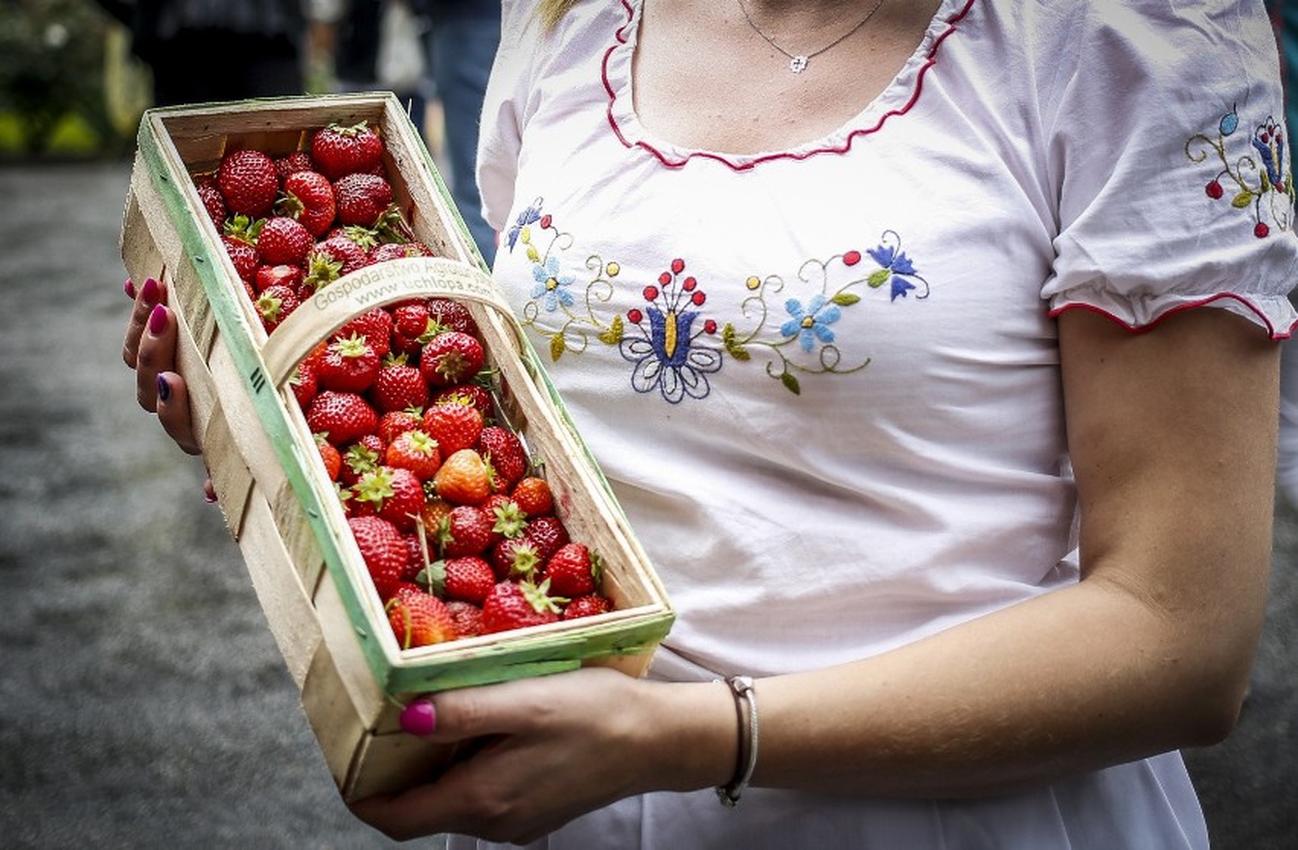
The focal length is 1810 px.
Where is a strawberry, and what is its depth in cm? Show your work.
Position in the image: (380, 552)
Edges: (366, 517), (395, 590)
Size in pixels = √((395 - 366)² + (590 - 517)²) = 79 px
Physical size ≈ 3.8 cm
Depth = focal length · physical size / size in pixels = 1810 · 3.8 / 79 = 87.1 cm
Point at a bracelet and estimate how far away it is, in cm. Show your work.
Position in the image: (744, 739)
Edges: (733, 806), (748, 677)
Size in pixels = √((748 - 733)² + (806 - 677)²) = 130 px
Physical size ≈ 6.3 cm
Depth = focal length · physical size / size in pixels = 1810 · 6.3 / 130 = 87.7 cm
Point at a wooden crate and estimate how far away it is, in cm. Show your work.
Position in the image: (287, 453)
Edges: (207, 105), (451, 757)
Size in pixels = √((451 - 207)² + (757 - 105)²) = 696 px
Physical size ≈ 34.8 cm
Depth = focal length · physical size / size in pixels = 1810 · 34.8 / 696 = 90.5 cm
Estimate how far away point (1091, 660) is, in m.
0.874
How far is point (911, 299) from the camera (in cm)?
88.8
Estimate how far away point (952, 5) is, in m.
0.940
